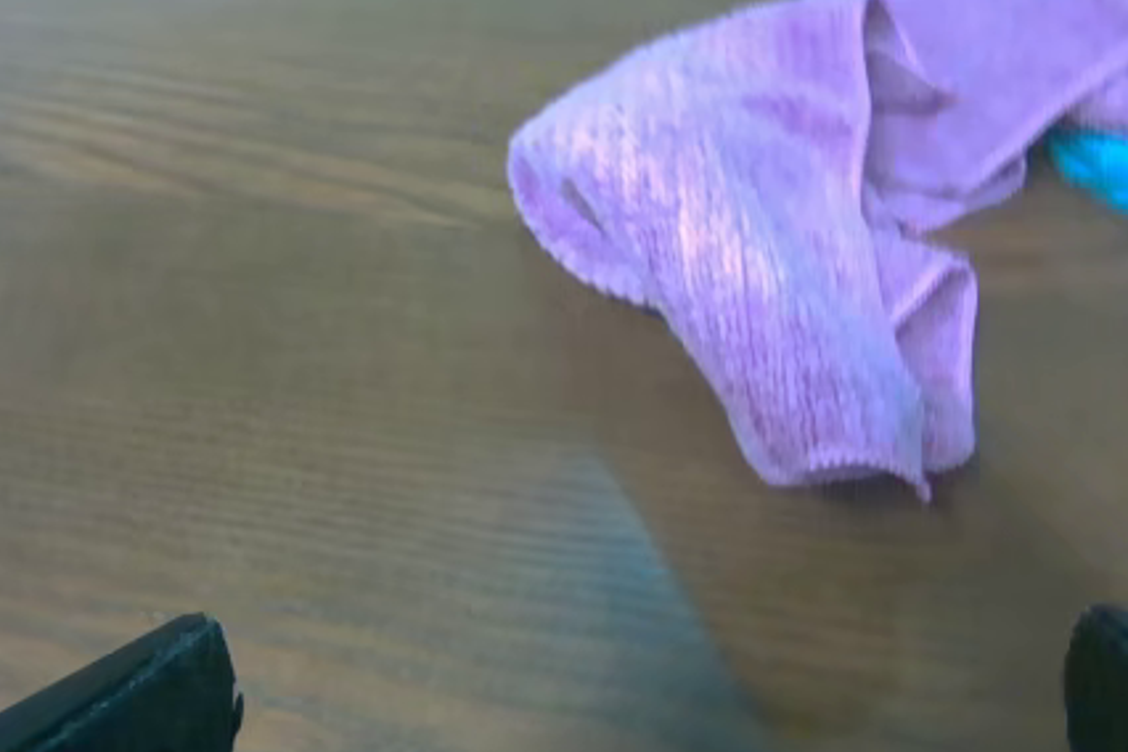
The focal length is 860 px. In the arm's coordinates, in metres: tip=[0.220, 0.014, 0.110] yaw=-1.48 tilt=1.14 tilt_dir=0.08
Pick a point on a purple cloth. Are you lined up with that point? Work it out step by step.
Purple cloth: at (737, 178)
Going straight down, the gripper lands: below the picture
Error right in the picture ≈ 0.029 m
Error up in the picture ≈ 0.169 m
Picture right, in the arm's axes = (cos(yaw), sin(yaw)) = (cos(-1.48), sin(-1.48)) = (0.091, -0.996)
Picture up, in the arm's axes = (-sin(yaw), cos(yaw)) = (0.996, 0.091)
Move = error right × picture right + error up × picture up = 0.029 × (0.091, -0.996) + 0.169 × (0.996, 0.091) = (0.171, -0.014) m
Target = tip + move = (0.220, 0.014) + (0.171, -0.014) = (0.391, 0.000) m
Length of the move = √(0.171² + (-0.014)²) = 0.172 m
Lined up (within 0.02 m)? 0.172 ≥ 0.02, so no
